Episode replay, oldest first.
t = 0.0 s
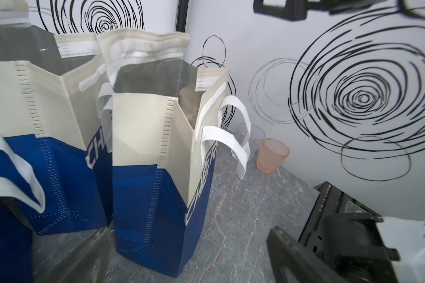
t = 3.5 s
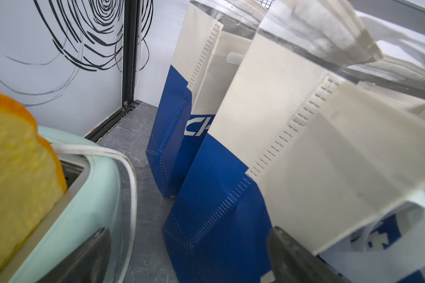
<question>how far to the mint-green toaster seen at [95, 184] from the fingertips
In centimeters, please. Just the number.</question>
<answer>7.6</answer>
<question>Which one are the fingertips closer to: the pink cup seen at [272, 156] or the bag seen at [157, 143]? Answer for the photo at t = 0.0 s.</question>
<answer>bag</answer>
